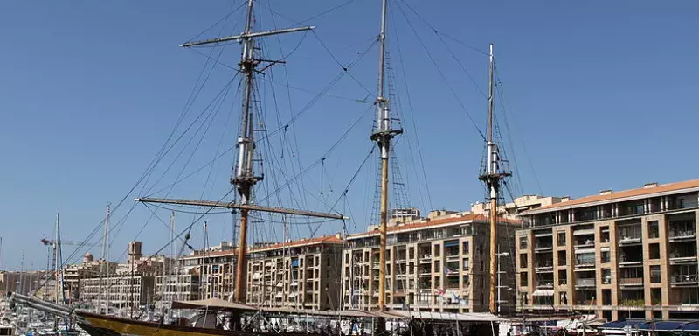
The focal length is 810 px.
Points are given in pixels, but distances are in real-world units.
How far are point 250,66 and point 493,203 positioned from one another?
2595 centimetres

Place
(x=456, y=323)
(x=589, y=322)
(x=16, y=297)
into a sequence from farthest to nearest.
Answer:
(x=589, y=322) > (x=456, y=323) > (x=16, y=297)

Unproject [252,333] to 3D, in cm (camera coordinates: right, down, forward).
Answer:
(-544, 933, 4588)

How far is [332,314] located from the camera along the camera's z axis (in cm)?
4972

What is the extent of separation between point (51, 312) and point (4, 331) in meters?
31.9

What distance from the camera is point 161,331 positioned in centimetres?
4425

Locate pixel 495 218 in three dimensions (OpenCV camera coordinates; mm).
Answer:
(12967, 4451, 72125)

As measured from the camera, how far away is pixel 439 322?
175ft

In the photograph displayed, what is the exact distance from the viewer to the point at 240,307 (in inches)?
1875

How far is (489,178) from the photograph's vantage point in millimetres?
71812

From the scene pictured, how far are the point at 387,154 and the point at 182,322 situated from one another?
1977 centimetres

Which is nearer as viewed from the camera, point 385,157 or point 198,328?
point 198,328

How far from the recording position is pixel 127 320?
4403 cm

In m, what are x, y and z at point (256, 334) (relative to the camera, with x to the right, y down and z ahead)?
(-5.27, 9.43, 46.09)

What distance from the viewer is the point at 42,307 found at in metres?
43.4

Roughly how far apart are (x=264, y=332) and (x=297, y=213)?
14.1 meters

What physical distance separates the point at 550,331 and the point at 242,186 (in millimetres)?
31939

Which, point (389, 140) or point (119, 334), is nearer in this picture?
point (119, 334)

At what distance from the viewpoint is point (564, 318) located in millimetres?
62062

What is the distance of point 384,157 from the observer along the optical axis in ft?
197

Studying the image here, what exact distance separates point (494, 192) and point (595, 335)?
1485 cm

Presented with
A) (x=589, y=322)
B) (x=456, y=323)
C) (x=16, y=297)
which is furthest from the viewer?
(x=589, y=322)

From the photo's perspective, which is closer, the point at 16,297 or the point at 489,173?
the point at 16,297
